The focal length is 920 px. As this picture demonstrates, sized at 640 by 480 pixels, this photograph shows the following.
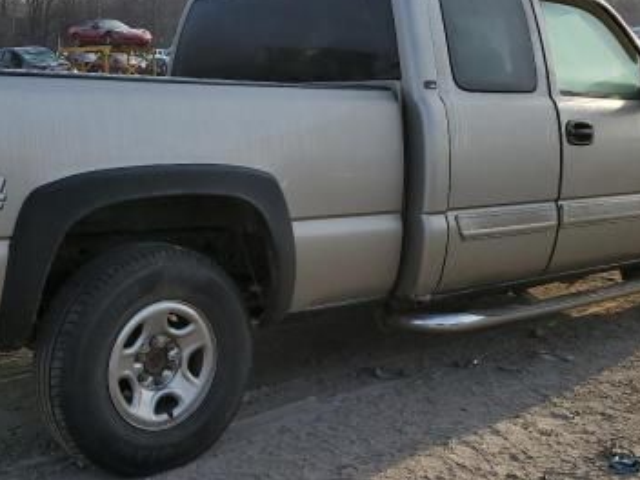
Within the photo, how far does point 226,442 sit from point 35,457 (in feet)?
2.60

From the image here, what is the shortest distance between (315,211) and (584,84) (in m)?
1.99

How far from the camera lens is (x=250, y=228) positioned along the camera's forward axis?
146 inches

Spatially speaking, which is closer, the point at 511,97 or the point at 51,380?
the point at 51,380

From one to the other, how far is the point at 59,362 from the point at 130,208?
0.64m

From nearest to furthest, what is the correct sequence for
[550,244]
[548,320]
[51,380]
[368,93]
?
[51,380] < [368,93] < [550,244] < [548,320]

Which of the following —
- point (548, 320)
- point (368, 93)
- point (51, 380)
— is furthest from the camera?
point (548, 320)

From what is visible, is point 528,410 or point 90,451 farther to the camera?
point 528,410

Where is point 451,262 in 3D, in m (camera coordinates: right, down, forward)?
(0.60, 0.11, 4.32)

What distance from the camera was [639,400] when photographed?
4450 millimetres

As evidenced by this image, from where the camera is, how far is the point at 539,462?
12.2 feet

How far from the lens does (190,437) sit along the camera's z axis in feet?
11.6

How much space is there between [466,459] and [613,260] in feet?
6.91

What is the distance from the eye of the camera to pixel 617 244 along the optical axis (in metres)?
5.27

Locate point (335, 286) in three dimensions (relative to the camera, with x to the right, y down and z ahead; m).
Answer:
(0.06, 0.20, 3.99)

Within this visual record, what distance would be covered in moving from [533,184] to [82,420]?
2.52 metres

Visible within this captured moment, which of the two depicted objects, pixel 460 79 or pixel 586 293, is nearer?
pixel 460 79

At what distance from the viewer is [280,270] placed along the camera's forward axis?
3709 millimetres

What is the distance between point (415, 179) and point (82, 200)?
159 cm

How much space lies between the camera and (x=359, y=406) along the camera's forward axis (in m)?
4.28

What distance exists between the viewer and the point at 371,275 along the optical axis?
4.11 metres

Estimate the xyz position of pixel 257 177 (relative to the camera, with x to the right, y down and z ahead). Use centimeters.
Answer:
(-25, -24, 356)

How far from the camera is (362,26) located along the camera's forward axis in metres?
4.38
